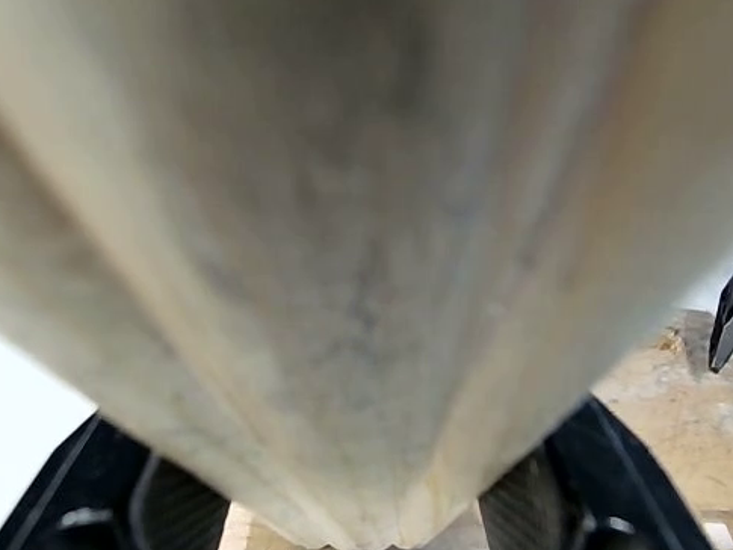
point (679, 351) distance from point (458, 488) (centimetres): 18.1
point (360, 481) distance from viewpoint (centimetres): 6.5
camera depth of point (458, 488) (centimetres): 6.8
